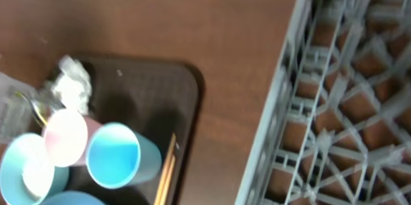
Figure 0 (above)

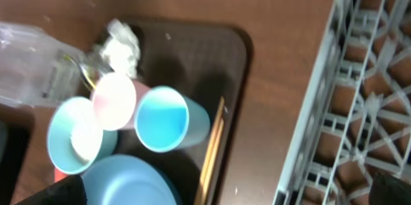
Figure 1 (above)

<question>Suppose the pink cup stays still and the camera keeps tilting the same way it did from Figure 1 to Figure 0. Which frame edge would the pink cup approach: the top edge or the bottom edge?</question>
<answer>The bottom edge</answer>
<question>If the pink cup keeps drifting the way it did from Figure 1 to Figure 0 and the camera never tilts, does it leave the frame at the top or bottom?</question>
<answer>Bottom</answer>
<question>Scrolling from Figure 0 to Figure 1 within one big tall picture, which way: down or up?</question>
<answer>Down</answer>
